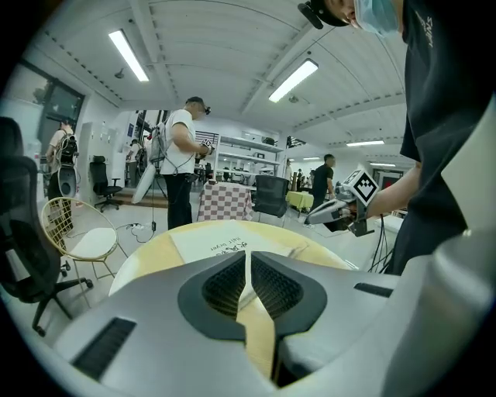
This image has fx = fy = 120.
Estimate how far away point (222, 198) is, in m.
1.53
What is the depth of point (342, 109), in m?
2.03
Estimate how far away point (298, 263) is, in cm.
7.7
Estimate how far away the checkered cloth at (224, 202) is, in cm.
162.7
